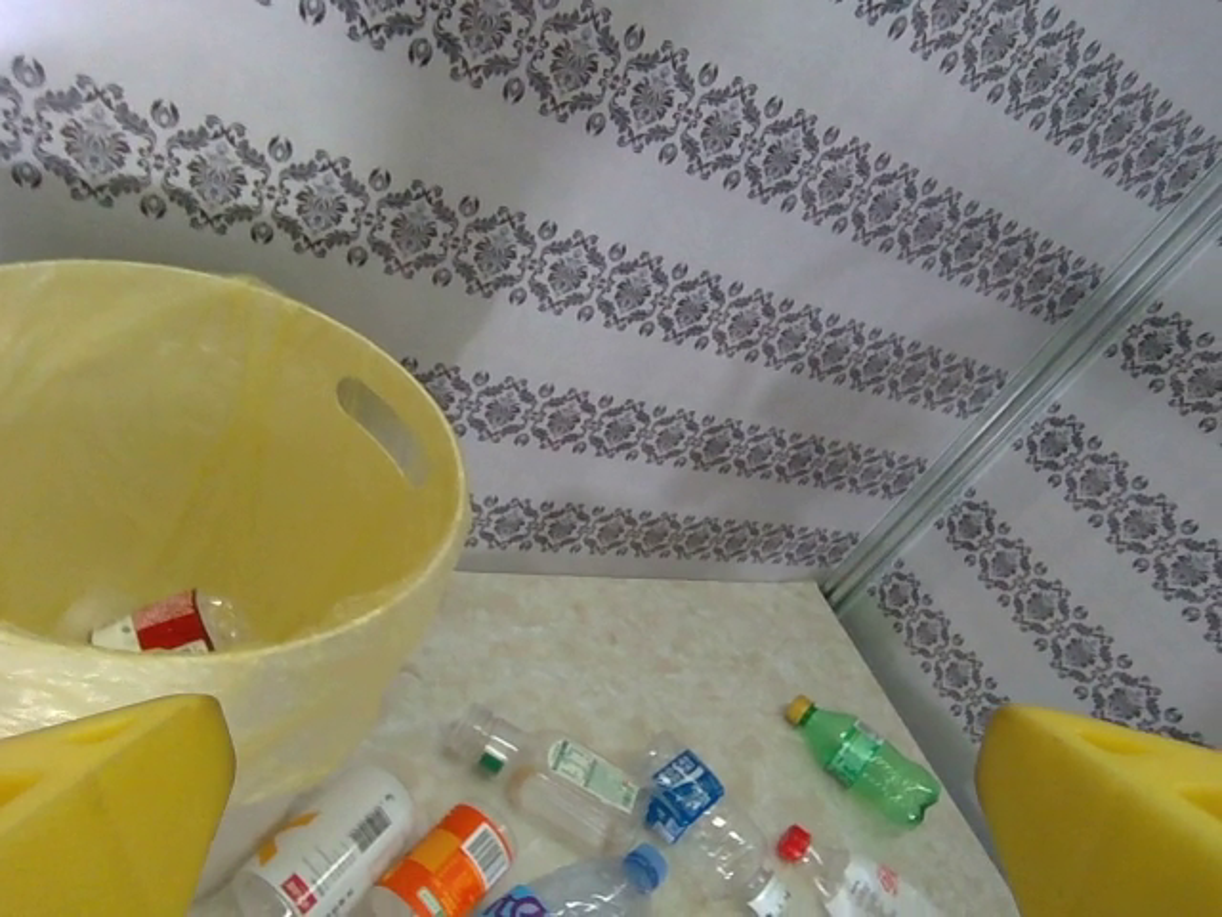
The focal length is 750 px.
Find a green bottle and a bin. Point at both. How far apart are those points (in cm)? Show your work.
Green bottle: at (867, 765), depth ≈ 74.3 cm
Bin: at (205, 434), depth ≈ 48.8 cm
Offset across the image ≈ 61.4 cm
Depth offset = 74.3 - 48.8 = 25.5 cm
Straight-line distance = sqrt(offset across the image^2 + depth offset^2) = sqrt(61.4^2 + 25.5^2) = 66.5 cm
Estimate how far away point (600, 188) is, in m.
0.52
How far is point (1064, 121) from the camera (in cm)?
61.3
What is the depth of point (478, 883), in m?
0.49
